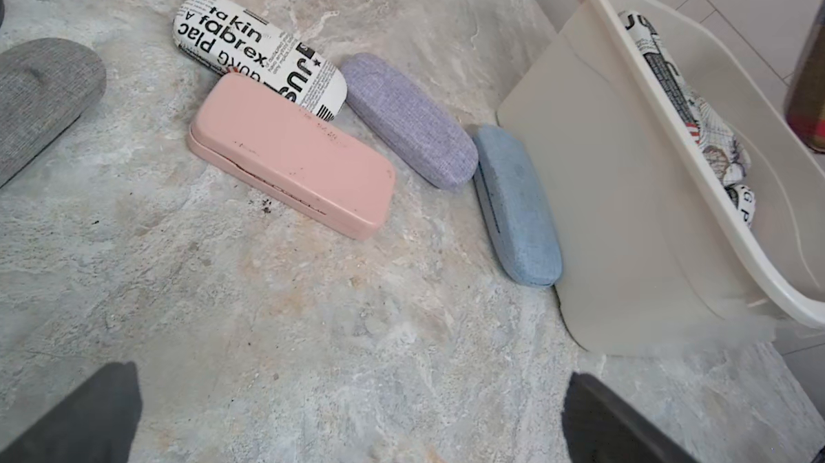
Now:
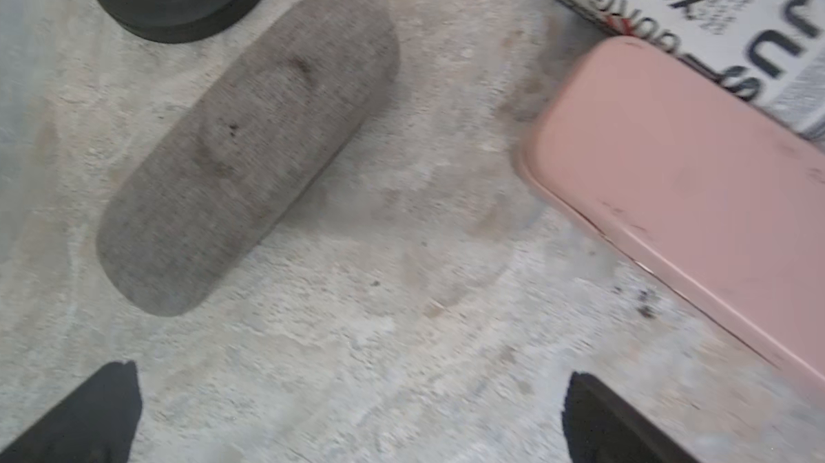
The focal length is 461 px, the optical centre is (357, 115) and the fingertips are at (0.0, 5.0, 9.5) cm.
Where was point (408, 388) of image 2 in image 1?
[128, 281]
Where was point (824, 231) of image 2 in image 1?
[325, 147]
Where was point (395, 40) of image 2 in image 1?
[102, 72]
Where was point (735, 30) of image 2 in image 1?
[281, 71]
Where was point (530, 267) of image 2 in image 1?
[202, 198]
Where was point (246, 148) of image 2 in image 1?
out of view
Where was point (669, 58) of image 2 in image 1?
[257, 83]
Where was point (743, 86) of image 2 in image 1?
[289, 95]
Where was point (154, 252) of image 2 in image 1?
out of view
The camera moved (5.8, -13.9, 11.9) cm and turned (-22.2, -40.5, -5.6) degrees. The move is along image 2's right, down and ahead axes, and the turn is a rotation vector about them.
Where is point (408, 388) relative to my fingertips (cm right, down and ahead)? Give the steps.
Same point in image 1: (128, 281)
Lens distortion: small
Without the rotation = (128, 281) rotated by (22.2, 40.5, 5.6) degrees = (474, 79)
Shift in y = 79 - 388 = -309 px
Pixels from centre = 79 - 115 = -36 px
Depth = (focal length × move down - pixels from centre × move ahead) / shift = (461 × (-13.9) - (-36) × 11.9) / (-309) = (-6407.9 - (-428.4)) / (-309) = -5979.5 / (-309) = 19.4 cm
Right of the camera ≈ 2.2 cm
Down from the camera ≈ 10.8 cm
From the fingertips = (right, down, depth) - fingertips = (2.2, 10.8, 19.4) - (0.0, 5.0, 9.5) = (2.2, 5.8, 9.9) cm
Would closing now pinch that exact spot? no
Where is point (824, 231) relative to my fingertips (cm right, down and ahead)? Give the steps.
Same point in image 1: (325, 147)
Lens distortion: small
Without the rotation = (325, 147) rotated by (22.2, 40.5, 5.6) degrees = (720, -45)
Shift in y = -45 - 231 = -276 px
Pixels from centre = -45 - 115 = -160 px
Depth = (focal length × move down - pixels from centre × move ahead) / shift = (461 × (-13.9) - (-160) × 11.9) / (-276) = (-6407.9 - (-1904)) / (-276) = -4503.9 / (-276) = 16.3 cm
Right of the camera ≈ 16.6 cm
Down from the camera ≈ 3.8 cm
From the fingertips = (right, down, depth) - fingertips = (16.6, 3.8, 16.3) - (0.0, 5.0, 9.5) = (16.6, -1.2, 6.8) cm
Would closing now pinch that exact spot? no
